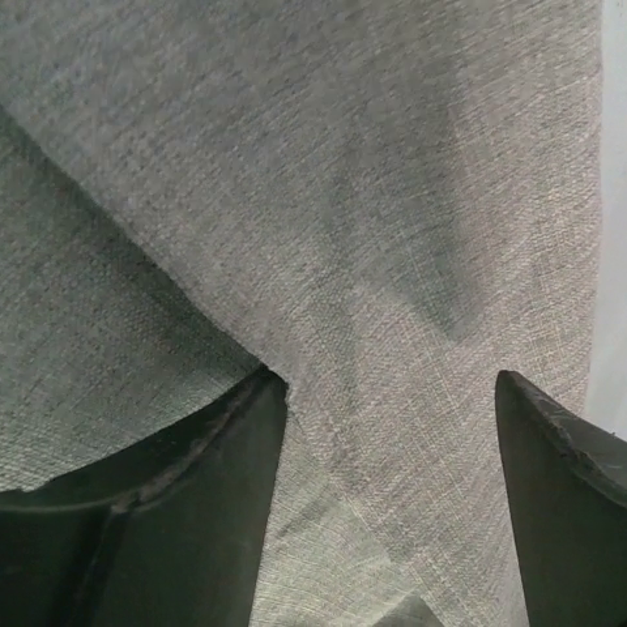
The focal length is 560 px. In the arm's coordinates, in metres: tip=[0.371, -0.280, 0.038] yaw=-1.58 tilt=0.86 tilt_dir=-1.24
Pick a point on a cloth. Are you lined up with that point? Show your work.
Cloth: pixel (331, 149)
Going straight down, the gripper lands at: (373, 371)
Offset right in the picture ≈ -0.001 m
Offset up in the picture ≈ 0.060 m
Picture right, in the arm's axes = (cos(yaw), sin(yaw)) = (cos(-1.58), sin(-1.58)) = (-0.009, -1.000)
Picture up, in the arm's axes = (-sin(yaw), cos(yaw)) = (1.000, -0.009)
Move = offset right × picture right + offset up × picture up = -0.001 × (-0.009, -1.000) + 0.060 × (1.000, -0.009) = (0.060, 0.000) m
Target = tip + move = (0.371, -0.280) + (0.060, 0.000) = (0.431, -0.280) m
Distance to move = √(0.060² + 0.000²) = 0.060 m
Lined up (within 0.02 m)? 0.060 ≥ 0.02, so no
